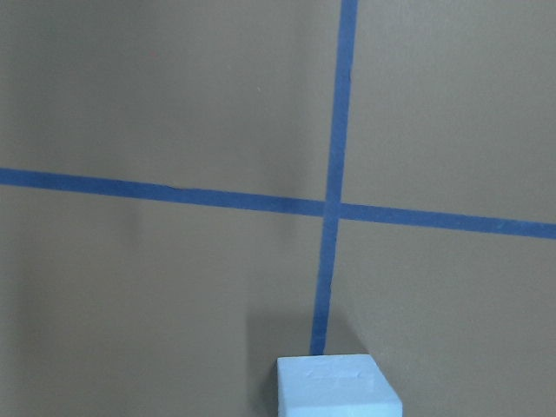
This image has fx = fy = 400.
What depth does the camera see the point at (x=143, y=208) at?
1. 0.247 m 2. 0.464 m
1.
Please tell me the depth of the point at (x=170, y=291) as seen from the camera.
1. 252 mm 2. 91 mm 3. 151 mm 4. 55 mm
1.
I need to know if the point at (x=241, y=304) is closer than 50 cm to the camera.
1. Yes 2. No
1.
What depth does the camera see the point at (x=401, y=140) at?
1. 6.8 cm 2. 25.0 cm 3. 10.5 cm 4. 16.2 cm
2.
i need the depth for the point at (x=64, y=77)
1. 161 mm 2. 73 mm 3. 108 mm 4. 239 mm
4.
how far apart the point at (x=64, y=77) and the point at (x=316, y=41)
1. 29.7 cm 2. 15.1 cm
2.
